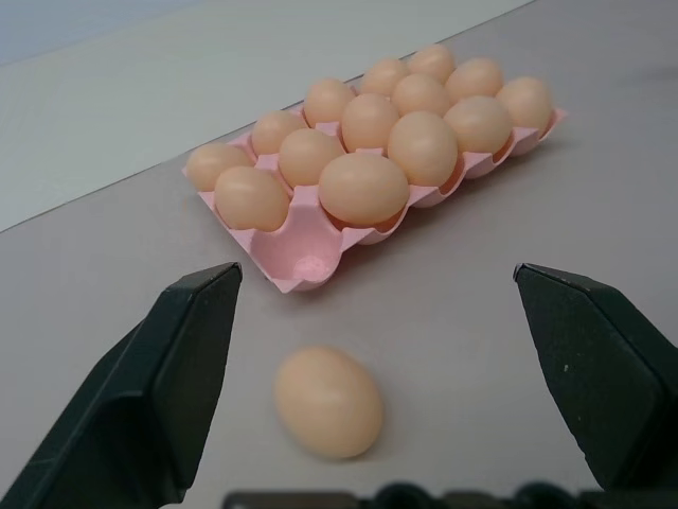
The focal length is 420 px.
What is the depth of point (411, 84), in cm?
27.2
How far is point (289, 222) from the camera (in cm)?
23.1
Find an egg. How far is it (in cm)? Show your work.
Location: (327, 401)
Opposite edges: (292, 353), (366, 450)
Apparent span = √((366 − 292)² + (450 − 353)²) = 122 px
True span ≈ 4.7 cm
Distance from the camera = focal length × true span / apparent span = 420 × 4.7 / 122 = 16.2 cm
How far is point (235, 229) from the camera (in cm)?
22.4
